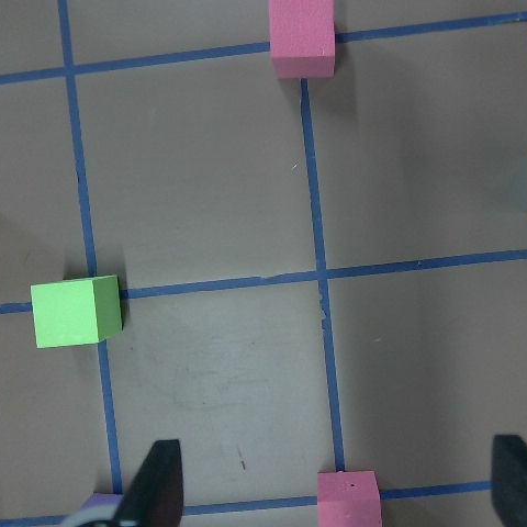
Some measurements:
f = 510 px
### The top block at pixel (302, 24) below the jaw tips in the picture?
no

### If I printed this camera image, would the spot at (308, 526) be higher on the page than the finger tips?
no

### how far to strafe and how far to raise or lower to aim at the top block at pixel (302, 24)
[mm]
7 millimetres left / 240 millimetres up

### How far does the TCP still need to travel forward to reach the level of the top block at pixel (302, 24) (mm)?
331 millimetres

